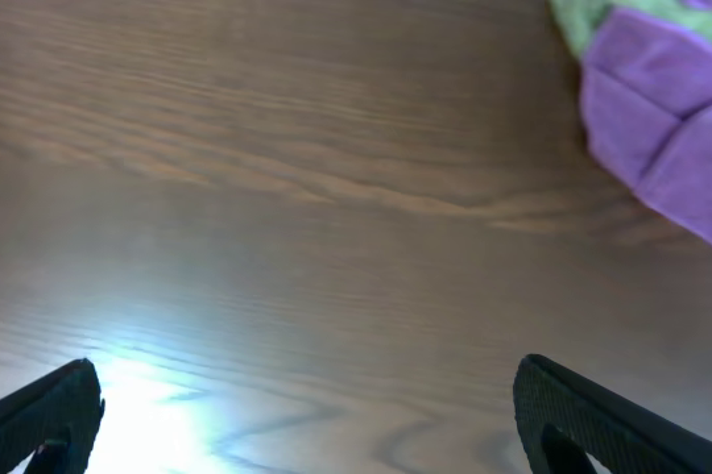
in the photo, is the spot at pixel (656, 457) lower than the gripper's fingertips yes
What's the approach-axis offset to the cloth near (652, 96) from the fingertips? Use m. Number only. 0.319
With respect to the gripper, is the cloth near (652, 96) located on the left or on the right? right
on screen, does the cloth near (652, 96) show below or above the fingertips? above
